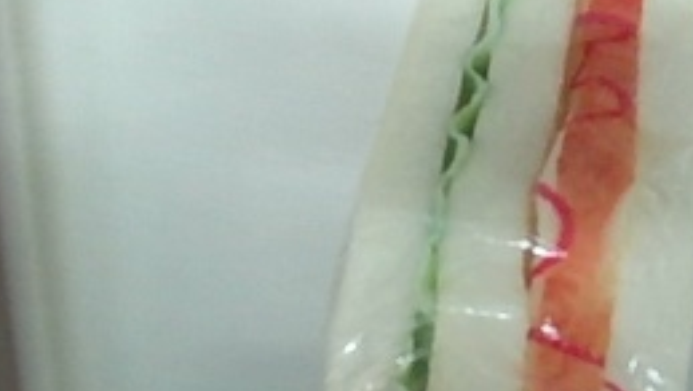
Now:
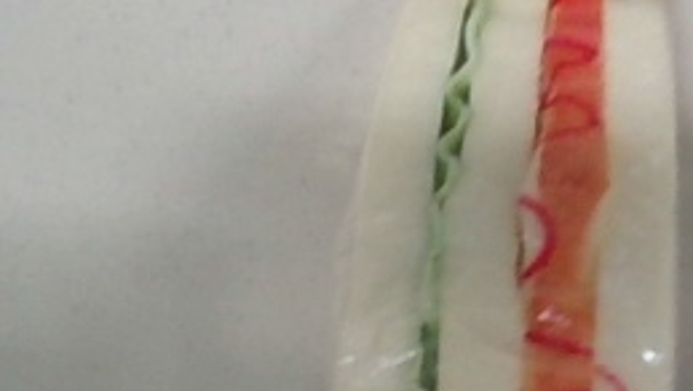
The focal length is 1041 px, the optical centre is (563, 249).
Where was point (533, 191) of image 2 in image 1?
moved
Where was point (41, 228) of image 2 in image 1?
[315, 4]
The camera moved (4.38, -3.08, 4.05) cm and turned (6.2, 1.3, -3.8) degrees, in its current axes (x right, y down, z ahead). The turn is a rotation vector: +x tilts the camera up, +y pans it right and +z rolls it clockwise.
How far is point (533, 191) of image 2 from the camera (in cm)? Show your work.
Match in image 1: it moved, so can't triangulate
Estimated depth ≈ 14.3 cm
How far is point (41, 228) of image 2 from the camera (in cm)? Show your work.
Match in image 1: (315, 4)
Lens distortion: small
With the camera's turn undone = (315, 4) rotated by (-6.2, -1.3, 3.8) degrees = (308, 103)
Disparity in x = 308 − 41 = 267 px
Pixels from centre = 308 − 563 = -255 px
Depth = (focal length × move right − pixels from centre × move ahead) ÷ disparity = (1041 × 4.38 − (-255) × 4.05) ÷ 267 = (4559.58 − (-1032.75)) ÷ 267 = 5592.33 ÷ 267 = 20.9 cm
